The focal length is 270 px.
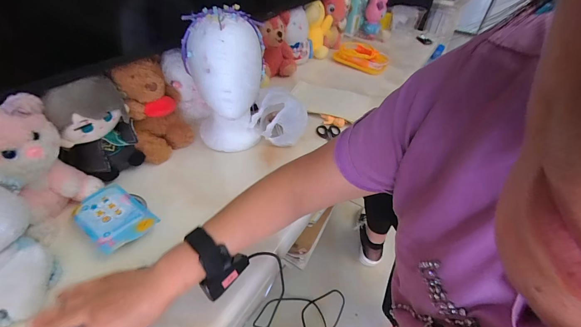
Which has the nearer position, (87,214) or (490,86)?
(490,86)

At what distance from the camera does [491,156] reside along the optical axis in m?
0.192

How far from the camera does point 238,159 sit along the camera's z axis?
64.6 centimetres

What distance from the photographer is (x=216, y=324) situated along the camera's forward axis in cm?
39.5

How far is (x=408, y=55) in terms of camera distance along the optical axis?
1.133m

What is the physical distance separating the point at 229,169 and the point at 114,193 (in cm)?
22.8

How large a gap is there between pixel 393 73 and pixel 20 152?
1108 millimetres

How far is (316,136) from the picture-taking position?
731mm

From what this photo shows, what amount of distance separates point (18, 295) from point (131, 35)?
512mm

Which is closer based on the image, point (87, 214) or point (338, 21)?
point (87, 214)

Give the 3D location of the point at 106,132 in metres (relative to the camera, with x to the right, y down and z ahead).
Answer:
(-0.349, -0.059, 0.517)

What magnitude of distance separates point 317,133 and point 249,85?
10.15 inches

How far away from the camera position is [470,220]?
0.705ft

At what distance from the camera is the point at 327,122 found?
0.770 m

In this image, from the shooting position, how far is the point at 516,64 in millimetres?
170

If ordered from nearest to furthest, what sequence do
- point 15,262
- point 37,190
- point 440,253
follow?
point 440,253
point 15,262
point 37,190

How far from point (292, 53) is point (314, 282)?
2.552ft

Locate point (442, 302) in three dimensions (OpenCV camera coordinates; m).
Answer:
(0.141, 0.129, 0.253)

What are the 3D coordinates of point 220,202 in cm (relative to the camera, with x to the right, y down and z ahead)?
(-14.1, 7.8, 54.6)

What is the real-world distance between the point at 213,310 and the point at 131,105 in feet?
1.382

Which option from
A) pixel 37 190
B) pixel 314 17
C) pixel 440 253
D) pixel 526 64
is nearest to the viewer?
pixel 526 64

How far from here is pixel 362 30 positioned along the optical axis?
1.270m
